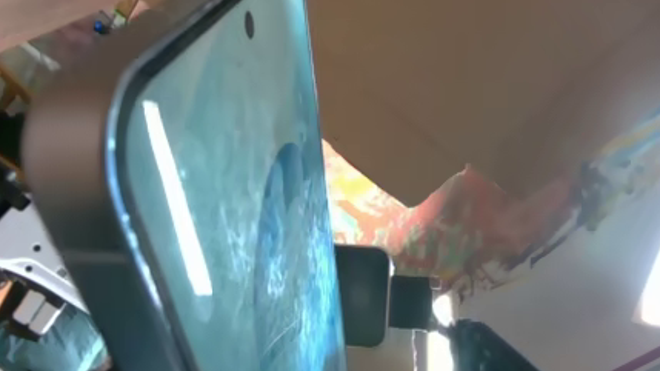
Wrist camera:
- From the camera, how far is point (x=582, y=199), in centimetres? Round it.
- 235cm
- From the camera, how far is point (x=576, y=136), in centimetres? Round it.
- 85cm
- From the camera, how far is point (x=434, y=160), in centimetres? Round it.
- 93cm
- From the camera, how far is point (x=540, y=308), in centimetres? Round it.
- 250cm
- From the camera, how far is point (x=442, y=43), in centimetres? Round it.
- 80cm
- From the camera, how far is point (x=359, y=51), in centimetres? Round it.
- 84cm
